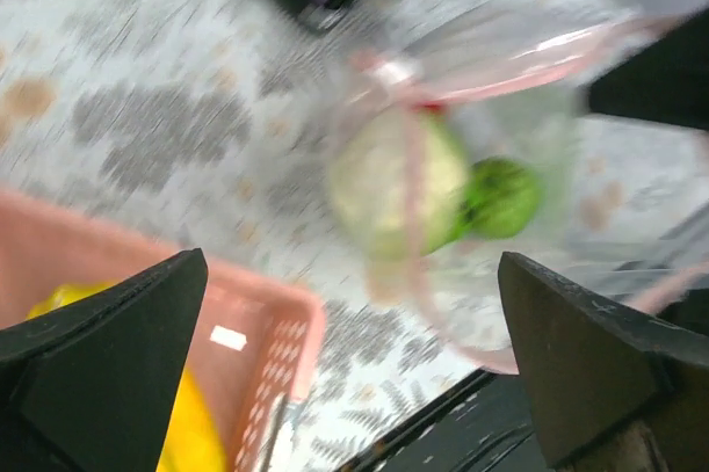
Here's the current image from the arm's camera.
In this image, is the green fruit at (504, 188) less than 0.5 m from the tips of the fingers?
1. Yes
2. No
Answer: 1.
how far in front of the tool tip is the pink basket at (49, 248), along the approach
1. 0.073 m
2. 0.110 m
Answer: 2.
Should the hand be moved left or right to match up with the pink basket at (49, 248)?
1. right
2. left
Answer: 2.
